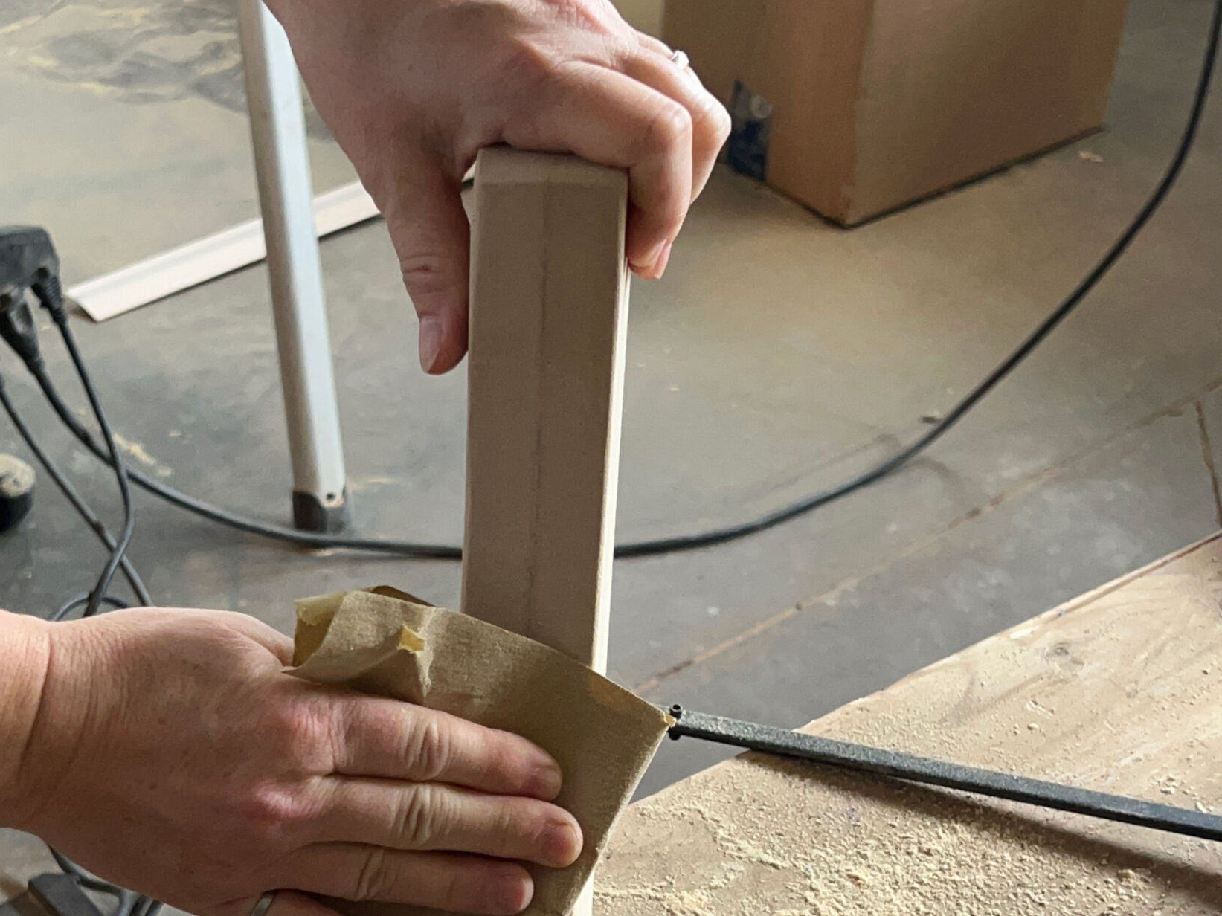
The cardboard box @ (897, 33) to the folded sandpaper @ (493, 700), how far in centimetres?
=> about 130 cm
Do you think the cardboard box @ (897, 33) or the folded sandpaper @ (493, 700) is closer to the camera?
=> the folded sandpaper
